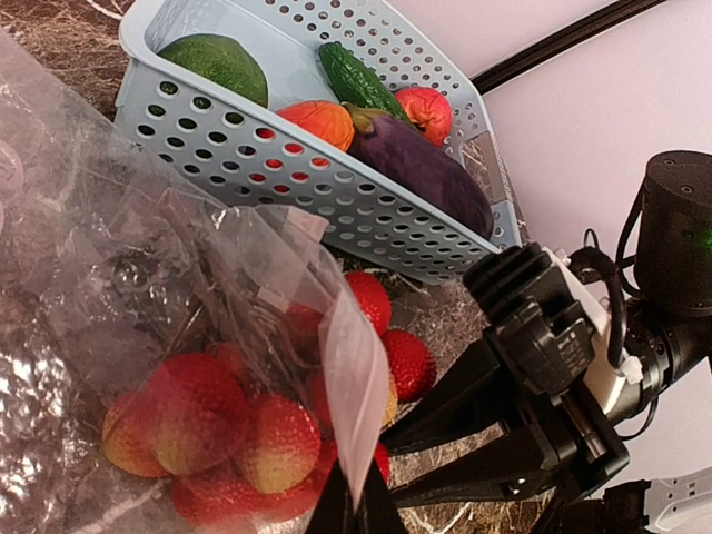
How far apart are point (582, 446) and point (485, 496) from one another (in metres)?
0.05

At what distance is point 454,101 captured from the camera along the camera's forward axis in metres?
0.36

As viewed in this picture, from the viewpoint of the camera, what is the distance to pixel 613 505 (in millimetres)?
329

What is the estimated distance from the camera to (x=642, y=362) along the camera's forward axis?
13.8 cm

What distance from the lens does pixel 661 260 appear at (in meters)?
0.13

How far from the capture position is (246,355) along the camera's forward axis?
155mm

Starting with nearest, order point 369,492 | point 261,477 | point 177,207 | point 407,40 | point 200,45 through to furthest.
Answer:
point 369,492, point 261,477, point 200,45, point 177,207, point 407,40

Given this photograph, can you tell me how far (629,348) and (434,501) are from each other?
0.11 m

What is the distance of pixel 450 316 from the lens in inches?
13.34

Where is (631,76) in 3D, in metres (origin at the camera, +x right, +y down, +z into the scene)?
(0.519, -0.350, 0.499)

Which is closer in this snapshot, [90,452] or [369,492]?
[369,492]

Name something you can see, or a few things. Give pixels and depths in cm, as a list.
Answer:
- round green fruit (217, 66): 14.7 cm
- mango (323, 120): 20.8 cm

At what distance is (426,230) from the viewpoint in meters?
0.23

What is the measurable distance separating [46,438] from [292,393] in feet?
0.35

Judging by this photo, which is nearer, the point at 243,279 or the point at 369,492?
the point at 369,492

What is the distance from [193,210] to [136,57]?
9.1cm

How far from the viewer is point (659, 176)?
12.2cm

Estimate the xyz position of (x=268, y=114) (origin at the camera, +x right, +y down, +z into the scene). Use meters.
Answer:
(-0.030, -0.059, 0.135)
